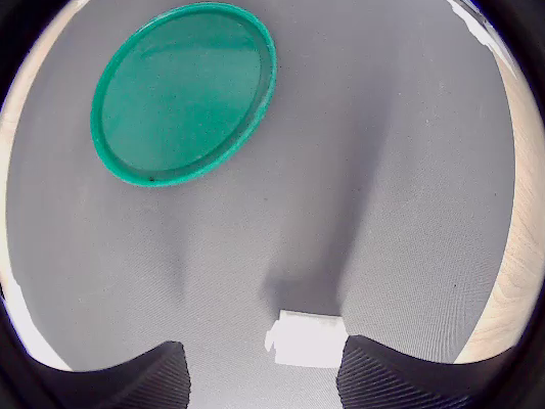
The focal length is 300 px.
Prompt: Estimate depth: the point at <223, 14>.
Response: 9.5 cm.

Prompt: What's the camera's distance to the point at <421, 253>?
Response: 9.8 cm.

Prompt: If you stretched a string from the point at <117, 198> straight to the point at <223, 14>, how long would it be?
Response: 9.2 cm.

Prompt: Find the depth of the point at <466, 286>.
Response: 9.7 cm.

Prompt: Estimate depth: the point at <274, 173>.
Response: 10.0 cm.

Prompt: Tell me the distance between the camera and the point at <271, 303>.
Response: 10.2 cm.

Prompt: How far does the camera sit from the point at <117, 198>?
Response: 10.4 cm.

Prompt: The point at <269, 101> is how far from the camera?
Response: 9.9 cm.

